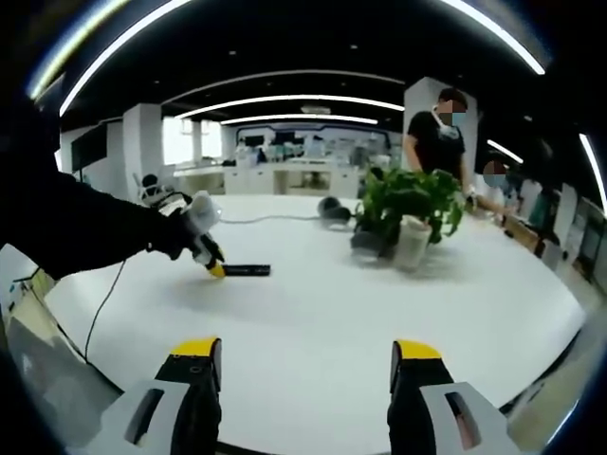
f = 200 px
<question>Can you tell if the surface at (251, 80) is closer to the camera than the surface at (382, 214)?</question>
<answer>no</answer>
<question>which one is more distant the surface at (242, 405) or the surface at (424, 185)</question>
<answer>the surface at (424, 185)</answer>
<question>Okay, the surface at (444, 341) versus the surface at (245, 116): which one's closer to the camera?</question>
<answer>the surface at (444, 341)</answer>
